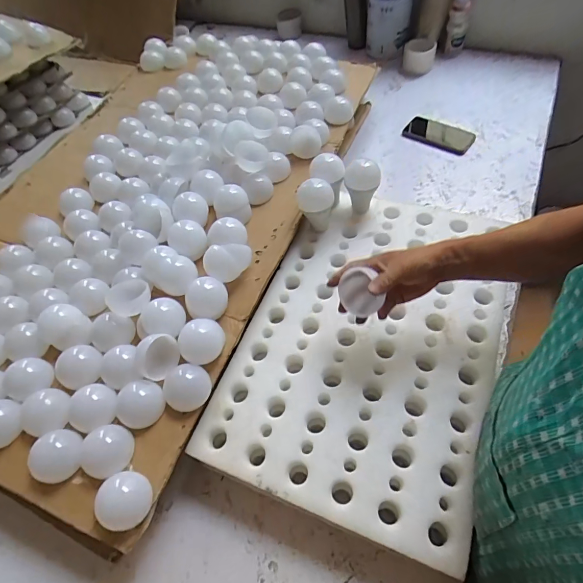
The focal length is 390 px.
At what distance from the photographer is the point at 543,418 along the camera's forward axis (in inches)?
11.99

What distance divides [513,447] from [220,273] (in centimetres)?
46.2

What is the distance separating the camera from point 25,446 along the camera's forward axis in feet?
1.75

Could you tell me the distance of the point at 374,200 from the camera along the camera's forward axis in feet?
2.53

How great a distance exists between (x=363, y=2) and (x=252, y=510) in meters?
1.40

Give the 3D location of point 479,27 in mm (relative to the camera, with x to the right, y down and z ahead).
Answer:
(564, -794, 1166)

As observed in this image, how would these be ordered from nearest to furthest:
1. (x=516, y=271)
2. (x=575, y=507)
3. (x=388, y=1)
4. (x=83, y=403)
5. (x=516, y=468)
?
1. (x=575, y=507)
2. (x=516, y=468)
3. (x=516, y=271)
4. (x=83, y=403)
5. (x=388, y=1)

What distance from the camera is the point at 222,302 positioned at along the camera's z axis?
0.63m

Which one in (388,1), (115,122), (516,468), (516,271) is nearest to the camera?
(516,468)

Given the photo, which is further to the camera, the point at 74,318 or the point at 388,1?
the point at 388,1

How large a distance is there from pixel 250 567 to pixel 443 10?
1425 mm

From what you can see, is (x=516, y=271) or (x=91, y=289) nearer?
(x=516, y=271)

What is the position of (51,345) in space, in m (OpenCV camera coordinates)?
(-0.375, 0.085, 0.607)

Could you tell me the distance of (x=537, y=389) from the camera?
12.65 inches

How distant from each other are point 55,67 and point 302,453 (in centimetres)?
125.6

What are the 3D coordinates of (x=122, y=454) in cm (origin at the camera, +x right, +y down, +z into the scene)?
(-22.2, 21.5, 51.1)

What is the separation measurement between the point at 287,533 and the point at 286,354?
0.25m

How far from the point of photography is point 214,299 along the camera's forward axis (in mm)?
622

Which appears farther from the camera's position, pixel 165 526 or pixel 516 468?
pixel 165 526

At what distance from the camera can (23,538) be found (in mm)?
561

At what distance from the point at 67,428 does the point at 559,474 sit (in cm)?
57.1

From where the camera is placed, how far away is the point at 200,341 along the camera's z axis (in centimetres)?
56.6

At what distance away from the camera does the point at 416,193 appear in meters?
0.89
